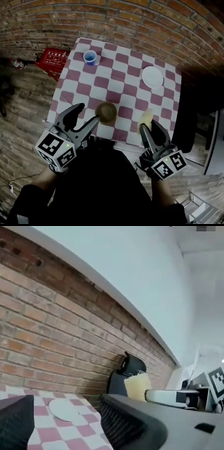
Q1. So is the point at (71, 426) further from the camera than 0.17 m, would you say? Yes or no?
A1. Yes

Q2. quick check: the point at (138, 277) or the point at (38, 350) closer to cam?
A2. point at (38, 350)

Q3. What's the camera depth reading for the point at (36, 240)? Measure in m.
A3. 0.344

